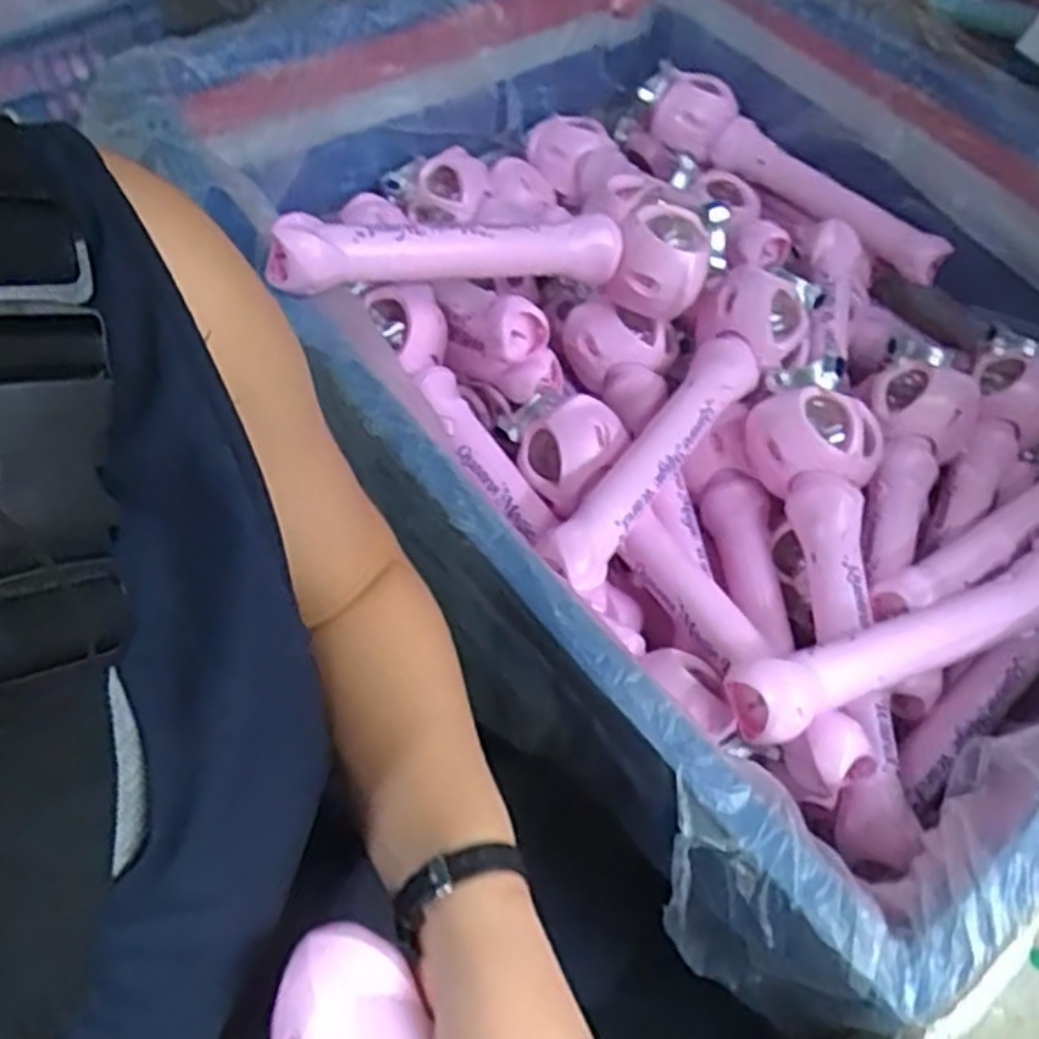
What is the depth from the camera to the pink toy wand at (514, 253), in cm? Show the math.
Edge pixels: (266, 261), (709, 264)
Real span parallel to the image plane ≈ 31.2 cm
Span in the image = √((709 − 266)² + (264 − 261)²) = 443 px
Focal length ≈ 880 px
Distance from the camera = focal length × real span ÷ span in the image = 880 × 31.2 ÷ 443 = 62.0 cm
